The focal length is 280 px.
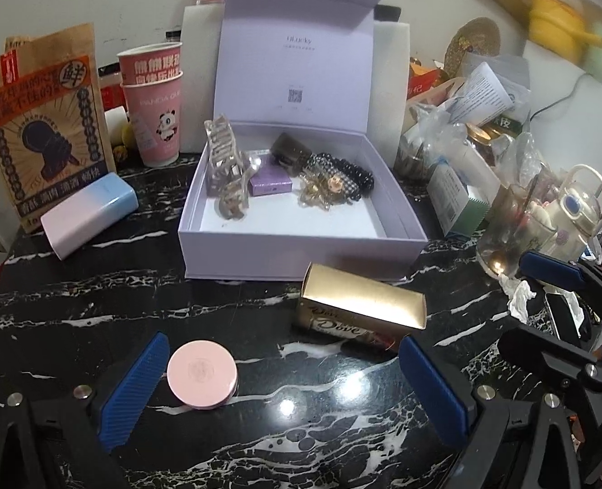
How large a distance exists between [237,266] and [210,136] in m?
0.17

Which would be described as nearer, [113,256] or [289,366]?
[289,366]

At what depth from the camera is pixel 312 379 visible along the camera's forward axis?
201mm

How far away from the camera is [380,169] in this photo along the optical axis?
347 mm

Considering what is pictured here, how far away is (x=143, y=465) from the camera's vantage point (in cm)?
12.6

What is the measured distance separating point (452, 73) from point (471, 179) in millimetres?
380

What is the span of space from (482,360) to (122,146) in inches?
22.11

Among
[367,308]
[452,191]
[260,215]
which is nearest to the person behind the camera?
[367,308]

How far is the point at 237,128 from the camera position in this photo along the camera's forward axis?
0.36 meters

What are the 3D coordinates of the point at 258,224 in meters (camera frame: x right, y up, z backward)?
(-0.047, 0.022, -0.304)

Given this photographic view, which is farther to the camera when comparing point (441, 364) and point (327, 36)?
point (327, 36)

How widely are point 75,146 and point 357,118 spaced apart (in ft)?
1.28

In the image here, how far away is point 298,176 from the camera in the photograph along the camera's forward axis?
0.38 m

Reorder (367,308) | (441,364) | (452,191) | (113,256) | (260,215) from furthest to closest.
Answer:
(452,191) → (260,215) → (113,256) → (367,308) → (441,364)

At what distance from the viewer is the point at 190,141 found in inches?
15.19

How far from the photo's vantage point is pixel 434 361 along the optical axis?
0.09 metres

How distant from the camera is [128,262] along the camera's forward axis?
24.4 centimetres

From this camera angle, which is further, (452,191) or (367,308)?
(452,191)

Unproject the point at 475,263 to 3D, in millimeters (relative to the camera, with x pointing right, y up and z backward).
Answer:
(242, -24, -327)

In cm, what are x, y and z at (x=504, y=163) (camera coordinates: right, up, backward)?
(33.6, 13.3, -35.0)

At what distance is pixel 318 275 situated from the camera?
0.701 ft

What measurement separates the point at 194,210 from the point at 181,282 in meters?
0.07

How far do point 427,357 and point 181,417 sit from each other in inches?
6.83
